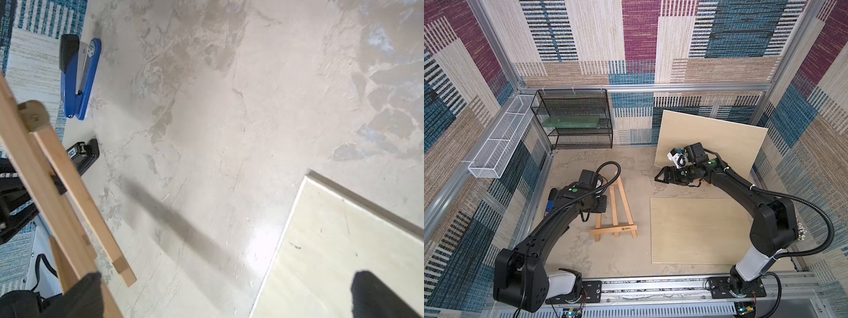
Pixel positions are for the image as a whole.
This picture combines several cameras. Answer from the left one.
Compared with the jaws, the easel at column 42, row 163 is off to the left.
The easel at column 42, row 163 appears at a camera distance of 0.202 m.
